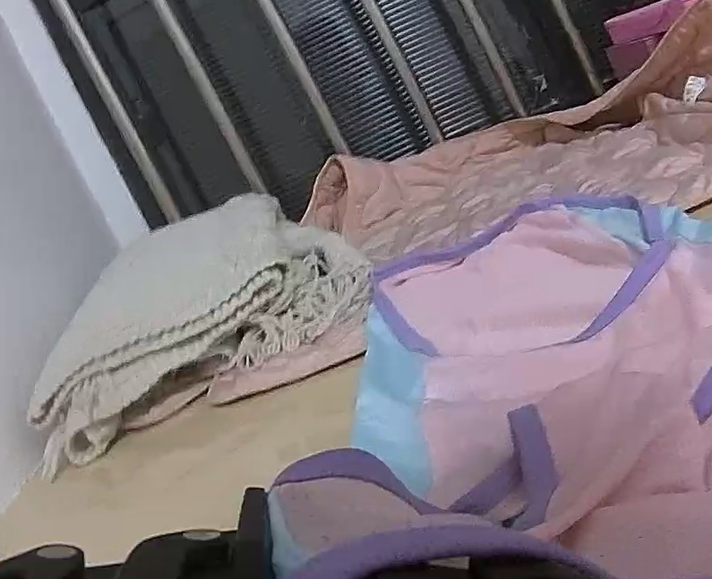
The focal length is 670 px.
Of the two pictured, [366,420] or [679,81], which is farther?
[679,81]

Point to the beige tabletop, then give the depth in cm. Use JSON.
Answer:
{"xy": [135, 475], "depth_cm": 46.2}

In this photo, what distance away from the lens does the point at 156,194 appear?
0.966 m

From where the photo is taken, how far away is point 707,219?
0.408m

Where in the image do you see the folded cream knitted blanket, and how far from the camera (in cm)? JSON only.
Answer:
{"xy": [180, 305], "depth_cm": 57.6}

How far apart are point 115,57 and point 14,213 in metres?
0.355

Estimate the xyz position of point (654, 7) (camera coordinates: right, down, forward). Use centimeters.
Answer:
(39.6, -36.9, 76.0)

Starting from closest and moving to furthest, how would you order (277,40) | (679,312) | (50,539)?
(679,312) < (50,539) < (277,40)

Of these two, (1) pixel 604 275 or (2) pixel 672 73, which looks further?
(2) pixel 672 73

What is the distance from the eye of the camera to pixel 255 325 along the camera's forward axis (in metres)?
0.560

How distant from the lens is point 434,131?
96.2 centimetres

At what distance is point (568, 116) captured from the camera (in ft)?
2.761

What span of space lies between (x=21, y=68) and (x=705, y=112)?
98.5 centimetres

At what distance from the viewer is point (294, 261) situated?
58.3cm

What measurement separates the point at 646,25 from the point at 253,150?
23.84 inches

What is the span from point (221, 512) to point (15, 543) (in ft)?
0.707

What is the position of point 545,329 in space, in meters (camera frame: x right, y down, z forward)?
(0.109, 0.021, 0.373)

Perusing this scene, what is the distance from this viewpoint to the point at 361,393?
39.4 centimetres

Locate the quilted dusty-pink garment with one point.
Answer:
(592, 152)

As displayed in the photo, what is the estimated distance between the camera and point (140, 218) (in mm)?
1072
